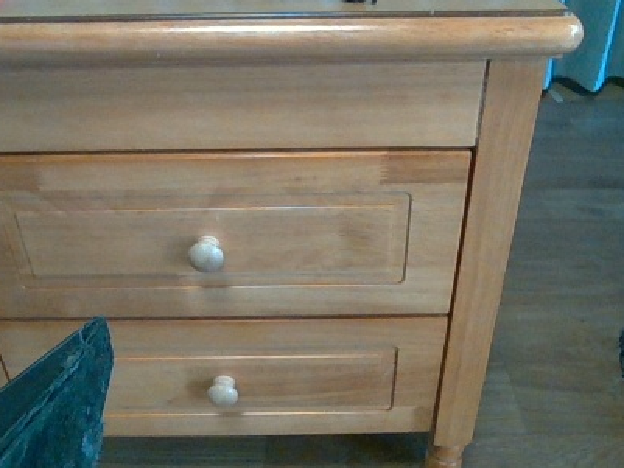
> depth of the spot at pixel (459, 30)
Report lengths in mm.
361
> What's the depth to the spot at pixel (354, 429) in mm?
590
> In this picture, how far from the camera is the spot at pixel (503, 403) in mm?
754
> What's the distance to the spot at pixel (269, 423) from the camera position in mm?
583
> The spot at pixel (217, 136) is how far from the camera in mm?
409
